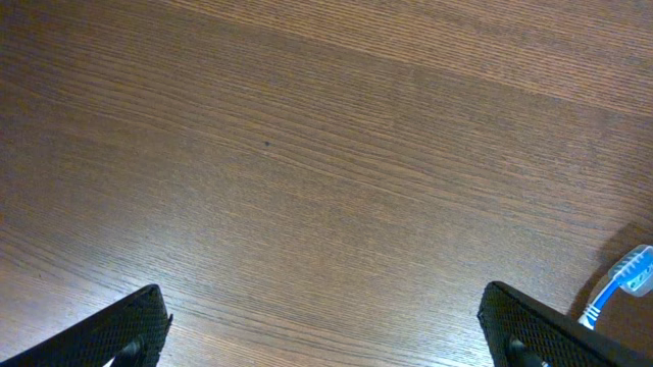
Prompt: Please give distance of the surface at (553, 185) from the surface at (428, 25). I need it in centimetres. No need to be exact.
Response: 16

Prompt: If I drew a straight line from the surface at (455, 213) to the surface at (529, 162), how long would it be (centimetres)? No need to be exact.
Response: 7

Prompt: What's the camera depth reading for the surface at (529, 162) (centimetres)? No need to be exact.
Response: 26

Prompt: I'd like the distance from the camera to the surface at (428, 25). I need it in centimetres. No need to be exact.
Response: 26

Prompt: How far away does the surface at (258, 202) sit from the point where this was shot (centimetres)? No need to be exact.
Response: 29

